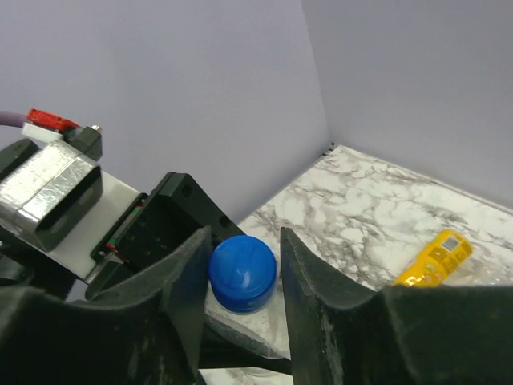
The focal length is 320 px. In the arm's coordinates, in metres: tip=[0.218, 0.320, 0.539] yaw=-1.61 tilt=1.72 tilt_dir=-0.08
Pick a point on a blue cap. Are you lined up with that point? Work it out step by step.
Blue cap: pixel (243, 272)
Spot straight below the gripper: (275, 294)
Gap right in the picture ≈ 0.000 m
Gap up in the picture ≈ -0.022 m (measured in the arm's xy plane; from this camera angle, the point appears above the landing spot)
Picture right, in the arm's axes = (cos(yaw), sin(yaw)) = (cos(-1.61), sin(-1.61)) = (-0.039, -0.999)
Picture up, in the arm's axes = (-sin(yaw), cos(yaw)) = (0.999, -0.039)
Move = gap right × picture right + gap up × picture up = 0.000 × (-0.039, -0.999) + (-0.022) × (0.999, -0.039) = (-0.022, 0.001) m
Goal = tip + move = (0.218, 0.320) + (-0.022, 0.001) = (0.196, 0.321) m
Length of the move = √((-0.022)² + 0.001²) = 0.022 m
Lined up (within 0.02 m)? 0.022 ≥ 0.02, so no
